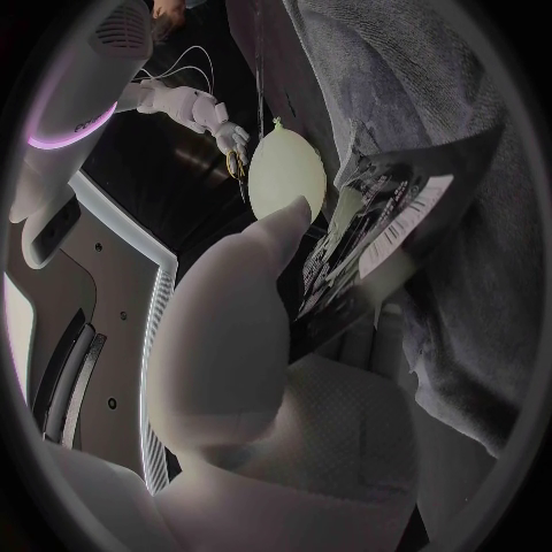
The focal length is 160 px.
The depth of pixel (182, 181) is 1.153 m.
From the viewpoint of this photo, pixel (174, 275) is 1.601 m away.
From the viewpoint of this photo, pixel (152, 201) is 1.202 m away.
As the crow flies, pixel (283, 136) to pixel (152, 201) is 1.659 m.
